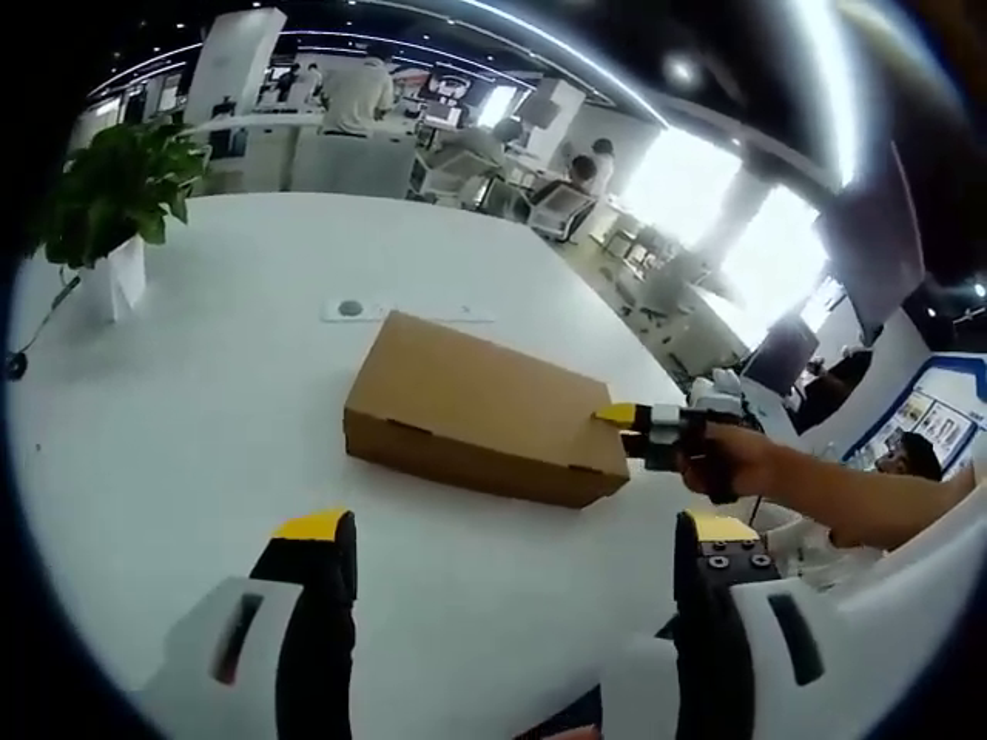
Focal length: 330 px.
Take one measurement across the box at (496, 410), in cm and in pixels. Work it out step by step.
True size ≈ 16.7 cm
Edge pixels: (472, 487), (515, 352)
Apparent size = √((515 − 472)² + (487 − 352)²) = 142 px
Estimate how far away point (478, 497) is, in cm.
34.5
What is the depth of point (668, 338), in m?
2.715
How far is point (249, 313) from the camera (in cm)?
36.2
